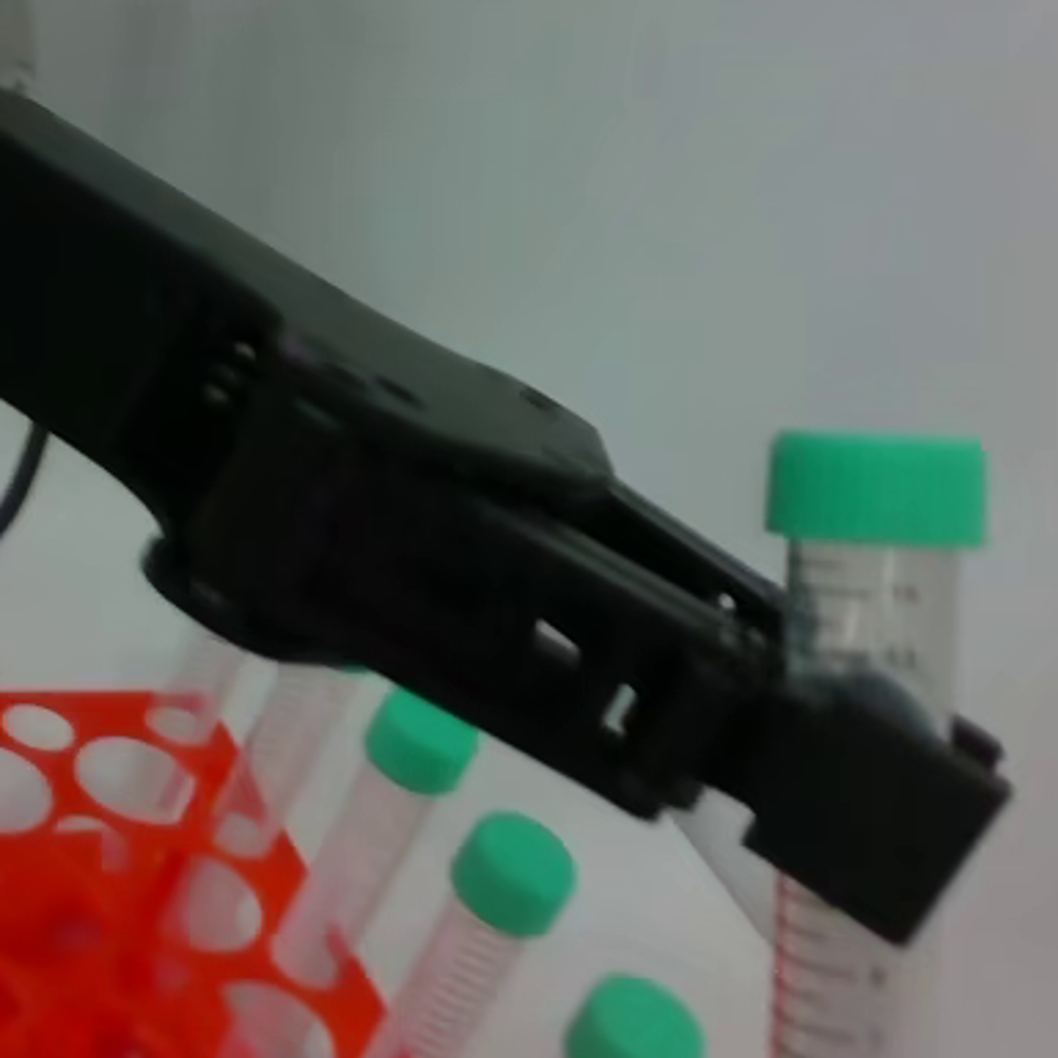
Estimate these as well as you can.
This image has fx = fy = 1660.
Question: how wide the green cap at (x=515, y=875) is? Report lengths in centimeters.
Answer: 2.0 cm.

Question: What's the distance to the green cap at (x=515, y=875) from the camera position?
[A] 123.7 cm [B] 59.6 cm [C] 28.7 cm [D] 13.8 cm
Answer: [C] 28.7 cm

